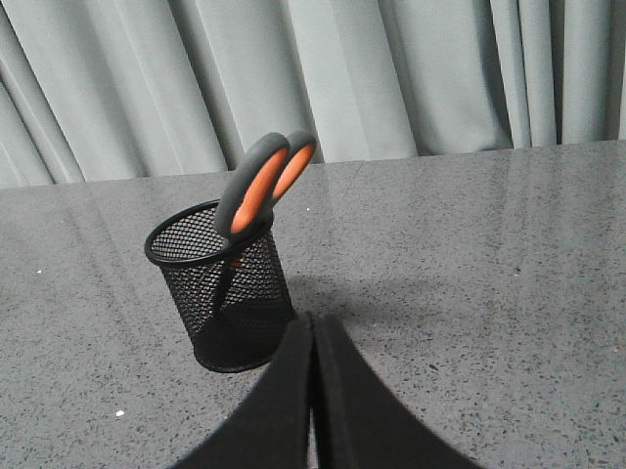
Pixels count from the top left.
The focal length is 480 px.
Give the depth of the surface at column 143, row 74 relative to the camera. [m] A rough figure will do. about 0.67 m
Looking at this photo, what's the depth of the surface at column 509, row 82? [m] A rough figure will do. about 0.56 m
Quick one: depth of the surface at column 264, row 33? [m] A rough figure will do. about 0.62 m
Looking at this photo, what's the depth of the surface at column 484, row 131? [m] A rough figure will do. about 0.63 m
